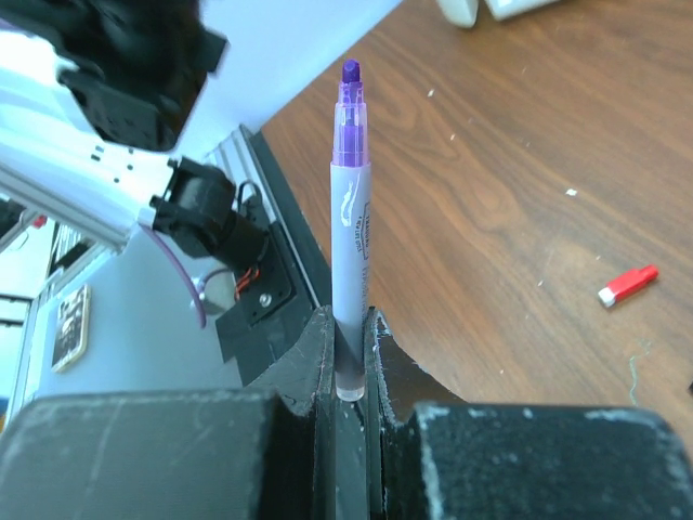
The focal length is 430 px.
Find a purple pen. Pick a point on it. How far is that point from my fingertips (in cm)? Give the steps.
Where the fingertips would meet: pixel (351, 318), depth ~ 14.9 cm
Purple pen: pixel (350, 168), depth ~ 11.2 cm
Forward = object depth - fingertip depth = 11.2 - 14.9 = -3.7 cm
Right of the fingertips ~ 0.0 cm
Down from the fingertips ~ -4.4 cm
Straight-line distance = sqrt(forward**2 + right**2 + down**2) = sqrt((-3.7)**2 + 0.0**2 + (-4.4)**2) = 5.7 cm
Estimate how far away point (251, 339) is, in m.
0.48
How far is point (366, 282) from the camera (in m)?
0.13
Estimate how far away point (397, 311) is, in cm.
40.6
